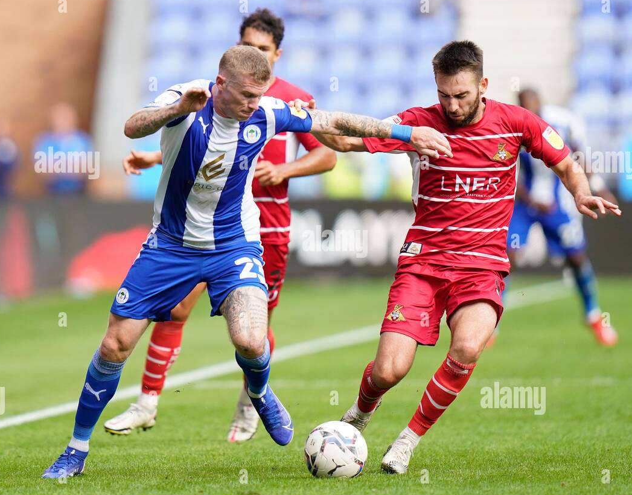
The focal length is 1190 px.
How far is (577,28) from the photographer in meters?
23.1

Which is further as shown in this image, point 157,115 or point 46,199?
point 46,199

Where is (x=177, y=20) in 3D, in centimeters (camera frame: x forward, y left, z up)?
(2488, 289, 472)

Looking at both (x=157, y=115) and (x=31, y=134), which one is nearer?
(x=157, y=115)

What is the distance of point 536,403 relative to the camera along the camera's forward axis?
8.29 meters

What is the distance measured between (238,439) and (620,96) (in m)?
16.4

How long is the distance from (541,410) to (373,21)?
1686 cm

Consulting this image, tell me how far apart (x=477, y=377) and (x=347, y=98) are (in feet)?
45.3

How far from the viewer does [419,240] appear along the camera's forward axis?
6.23 meters

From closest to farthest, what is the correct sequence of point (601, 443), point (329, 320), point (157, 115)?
1. point (157, 115)
2. point (601, 443)
3. point (329, 320)

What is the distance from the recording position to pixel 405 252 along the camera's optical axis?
626 cm

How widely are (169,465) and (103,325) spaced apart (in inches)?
306

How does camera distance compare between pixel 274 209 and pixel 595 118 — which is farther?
pixel 595 118

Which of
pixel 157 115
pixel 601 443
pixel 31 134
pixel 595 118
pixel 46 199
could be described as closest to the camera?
pixel 157 115

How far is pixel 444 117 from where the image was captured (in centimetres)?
619

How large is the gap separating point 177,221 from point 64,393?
3.63 metres

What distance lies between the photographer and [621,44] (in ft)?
74.4

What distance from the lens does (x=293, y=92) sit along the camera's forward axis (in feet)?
23.6

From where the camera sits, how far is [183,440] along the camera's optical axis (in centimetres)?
703

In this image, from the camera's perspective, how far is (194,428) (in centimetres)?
755

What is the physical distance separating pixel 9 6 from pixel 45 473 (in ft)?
77.3

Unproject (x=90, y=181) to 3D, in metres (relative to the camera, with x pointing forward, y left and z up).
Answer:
(23.73, 4.49, 1.31)

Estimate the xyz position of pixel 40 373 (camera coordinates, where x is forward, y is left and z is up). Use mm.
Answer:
(10326, 2393, -1092)
